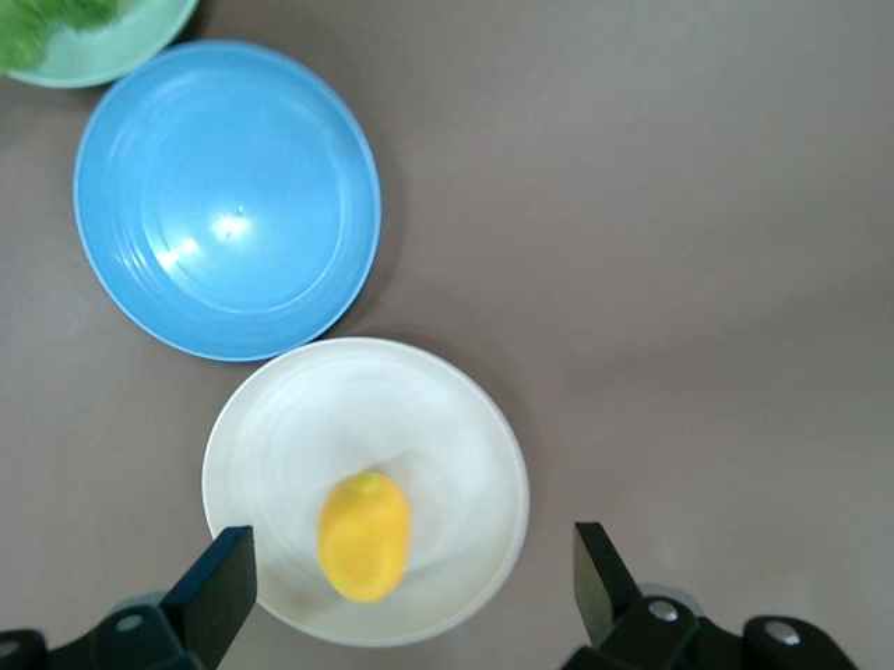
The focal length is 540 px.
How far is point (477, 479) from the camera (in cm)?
37.4
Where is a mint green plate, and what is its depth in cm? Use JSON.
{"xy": [91, 56], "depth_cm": 33.6}
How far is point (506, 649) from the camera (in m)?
0.411
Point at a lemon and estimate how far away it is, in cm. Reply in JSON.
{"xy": [365, 517], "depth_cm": 34.1}
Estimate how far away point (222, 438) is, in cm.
35.9
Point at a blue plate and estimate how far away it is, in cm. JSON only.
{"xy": [228, 201], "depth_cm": 35.6}
